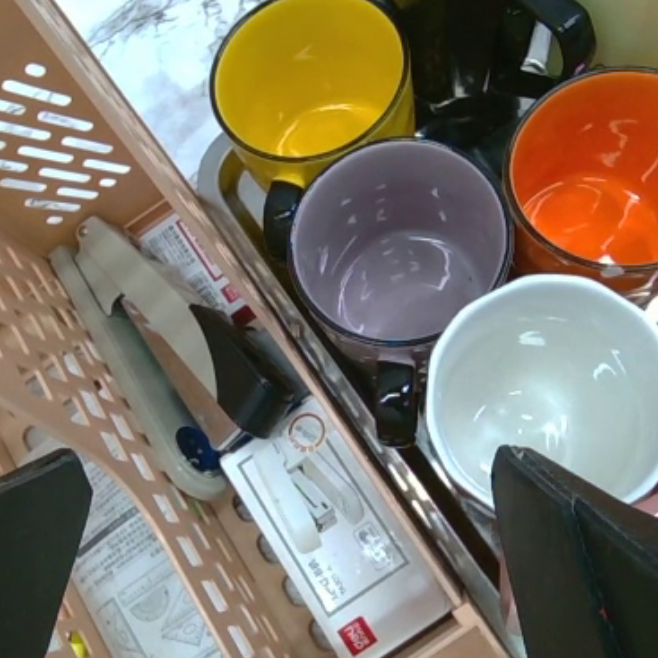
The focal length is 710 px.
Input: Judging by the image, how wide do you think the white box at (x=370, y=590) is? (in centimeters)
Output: 5.1 centimeters
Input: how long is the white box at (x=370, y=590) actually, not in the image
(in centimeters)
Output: 10.4 centimeters
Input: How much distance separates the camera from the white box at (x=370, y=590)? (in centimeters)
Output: 29.3 centimeters
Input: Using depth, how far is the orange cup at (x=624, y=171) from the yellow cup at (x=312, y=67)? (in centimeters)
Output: 15.9 centimeters
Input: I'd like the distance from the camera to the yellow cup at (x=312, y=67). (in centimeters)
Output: 35.0 centimeters
